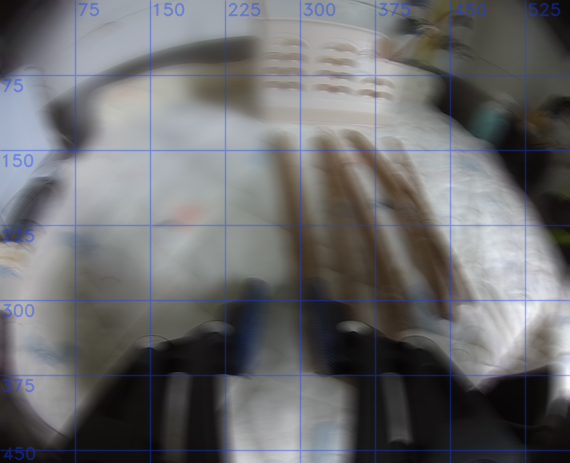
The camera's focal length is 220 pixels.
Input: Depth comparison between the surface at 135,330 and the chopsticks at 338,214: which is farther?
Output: chopsticks at 338,214
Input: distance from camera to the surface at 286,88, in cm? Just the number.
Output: 22.9
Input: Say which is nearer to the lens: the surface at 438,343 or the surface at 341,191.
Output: surface at 438,343
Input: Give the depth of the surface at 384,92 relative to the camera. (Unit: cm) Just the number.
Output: 23.5
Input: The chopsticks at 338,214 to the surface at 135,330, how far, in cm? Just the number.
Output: 16.9
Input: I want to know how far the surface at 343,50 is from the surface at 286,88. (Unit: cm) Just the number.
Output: 8.8
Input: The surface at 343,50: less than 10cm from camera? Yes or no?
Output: no
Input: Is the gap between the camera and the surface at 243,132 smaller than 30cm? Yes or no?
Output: yes
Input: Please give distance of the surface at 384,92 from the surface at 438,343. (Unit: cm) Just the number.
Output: 29.7
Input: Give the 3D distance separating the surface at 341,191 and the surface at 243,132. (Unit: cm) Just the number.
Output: 14.3
